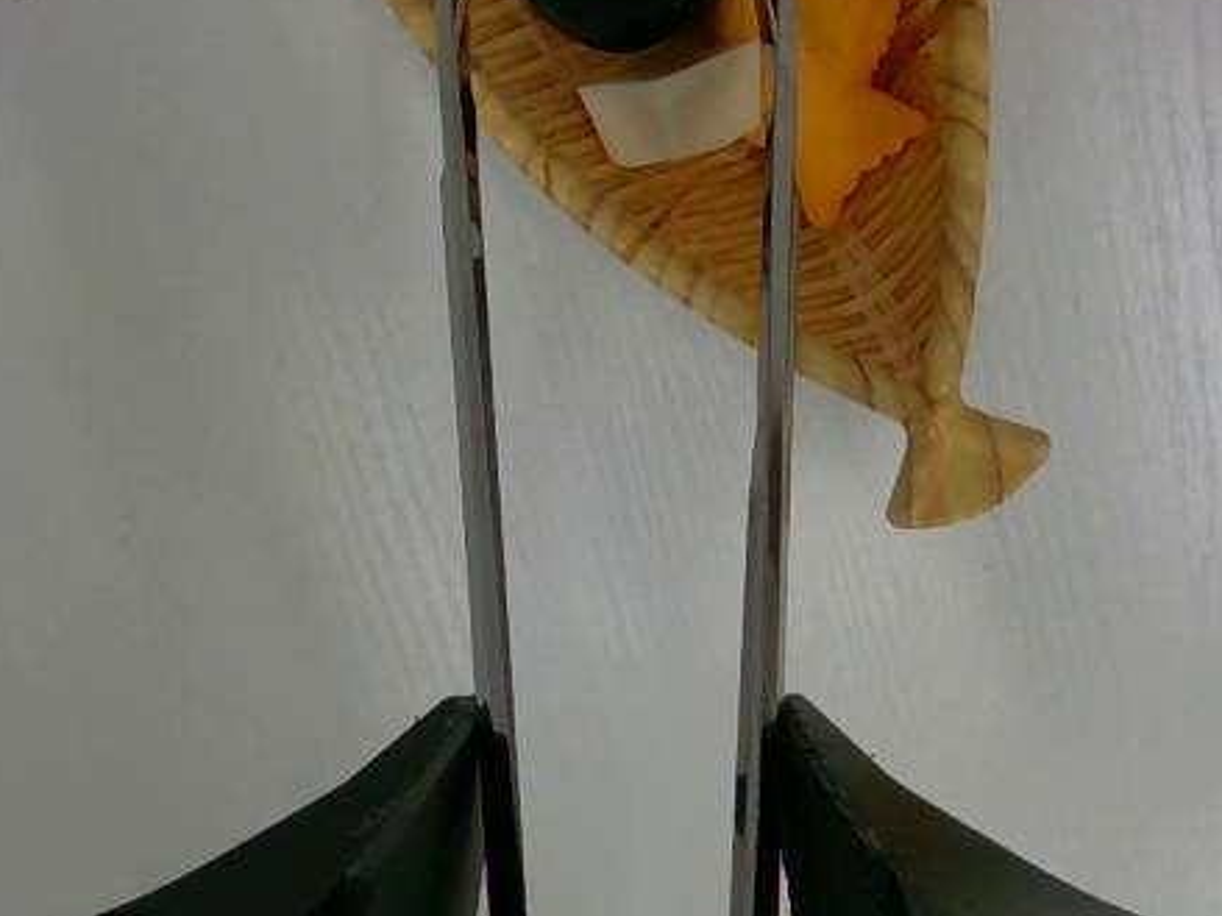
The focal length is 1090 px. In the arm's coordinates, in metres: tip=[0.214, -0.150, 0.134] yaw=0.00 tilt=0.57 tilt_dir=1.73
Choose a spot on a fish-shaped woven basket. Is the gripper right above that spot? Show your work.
Fish-shaped woven basket: pixel (886, 282)
Going straight down, the gripper lands at: (682, 506)
Gap right in the image ≈ 0.042 m
Gap up in the image ≈ 0.055 m
Image right, in the arm's axes = (cos(yaw), sin(yaw)) = (cos(0.00), sin(0.00)) = (1.000, 0.000)
Image up, in the arm's axes = (-sin(yaw), cos(yaw)) = (0.000, 1.000)
Move = gap right × image right + gap up × image up = 0.042 × (1.000, 0.000) + 0.055 × (0.000, 1.000) = (0.042, 0.055) m
Goal = tip + move = (0.214, -0.150) + (0.042, 0.055) = (0.256, -0.095) m
Length of the move = √(0.042² + 0.055²) = 0.069 m
Lined up (within 0.02 m)? 0.069 ≥ 0.02, so no
